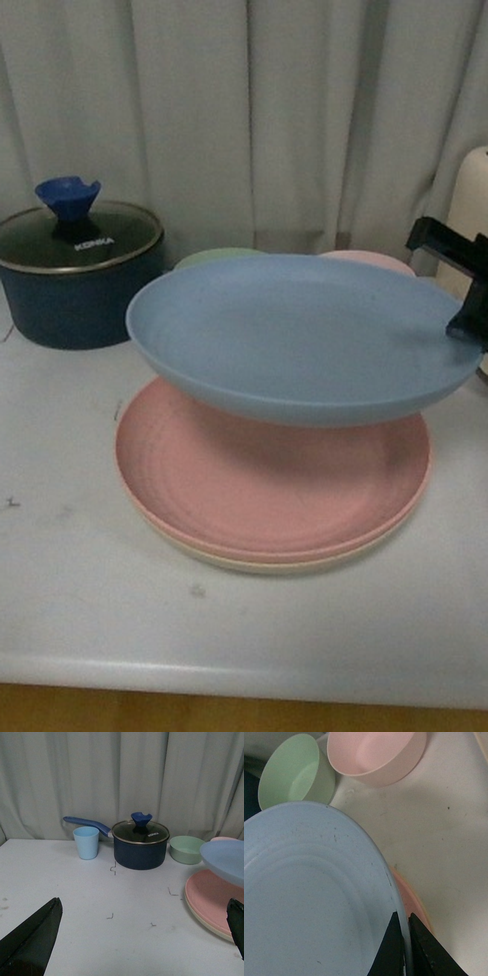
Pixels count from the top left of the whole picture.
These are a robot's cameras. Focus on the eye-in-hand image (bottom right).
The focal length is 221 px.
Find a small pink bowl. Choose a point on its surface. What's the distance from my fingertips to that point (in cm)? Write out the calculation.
Where the fingertips would meet: at (394, 917), depth ≈ 10.0 cm
Small pink bowl: at (373, 753), depth ≈ 27.0 cm
Ahead = object depth − fingertip depth = 27.0 − 10.0 = 17.0 cm
Right of the fingertips ≈ -1.1 cm
Down from the fingertips ≈ -16.3 cm
Distance = √(ahead² + right² + down²) = √(17.0² + (-1.1)² + (-16.3)²) = 23.6 cm
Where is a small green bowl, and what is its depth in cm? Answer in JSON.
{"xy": [295, 773], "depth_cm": 33.1}
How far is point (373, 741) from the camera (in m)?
0.274
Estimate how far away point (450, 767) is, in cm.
22.4
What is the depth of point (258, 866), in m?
0.180
